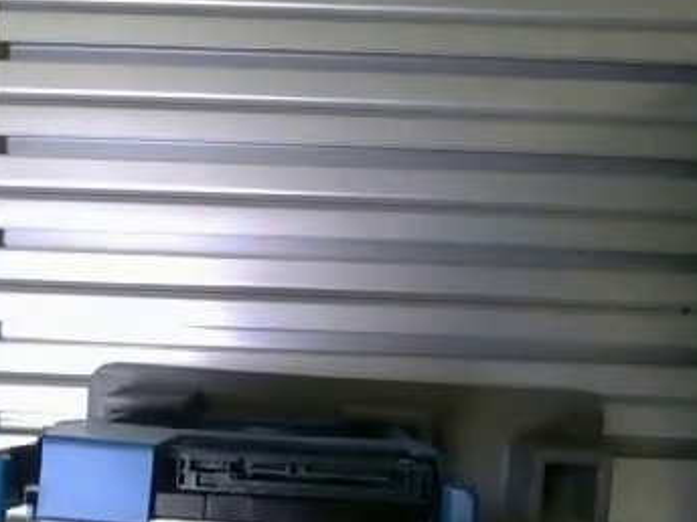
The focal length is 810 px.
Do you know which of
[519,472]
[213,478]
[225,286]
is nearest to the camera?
[213,478]

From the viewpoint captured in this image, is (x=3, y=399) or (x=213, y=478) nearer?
(x=213, y=478)

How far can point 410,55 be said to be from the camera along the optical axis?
350 millimetres

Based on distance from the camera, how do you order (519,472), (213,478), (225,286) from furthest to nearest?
(225,286), (519,472), (213,478)

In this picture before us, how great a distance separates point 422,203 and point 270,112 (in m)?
0.074

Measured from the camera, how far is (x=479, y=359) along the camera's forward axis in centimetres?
34.0

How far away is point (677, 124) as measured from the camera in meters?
0.352

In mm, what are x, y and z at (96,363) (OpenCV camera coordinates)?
(-107, 43, 334)

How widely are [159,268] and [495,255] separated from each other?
0.465ft

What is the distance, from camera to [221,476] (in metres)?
0.183

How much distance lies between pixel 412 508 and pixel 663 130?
0.764 feet

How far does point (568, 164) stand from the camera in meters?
0.349

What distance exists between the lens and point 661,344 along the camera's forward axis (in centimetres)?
34.4

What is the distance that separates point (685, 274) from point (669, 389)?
0.161 feet

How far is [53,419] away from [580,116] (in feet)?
0.844

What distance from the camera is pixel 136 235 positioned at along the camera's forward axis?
34.0 centimetres

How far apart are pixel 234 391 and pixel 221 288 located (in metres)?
0.044

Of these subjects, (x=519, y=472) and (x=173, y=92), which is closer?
(x=519, y=472)

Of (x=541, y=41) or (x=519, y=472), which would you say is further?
(x=541, y=41)

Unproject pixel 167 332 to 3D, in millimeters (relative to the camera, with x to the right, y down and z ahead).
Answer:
(-77, 31, 336)

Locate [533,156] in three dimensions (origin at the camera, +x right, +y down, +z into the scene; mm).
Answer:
(77, -43, 348)

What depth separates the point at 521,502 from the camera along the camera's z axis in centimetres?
30.6

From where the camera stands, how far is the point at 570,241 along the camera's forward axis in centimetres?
34.6
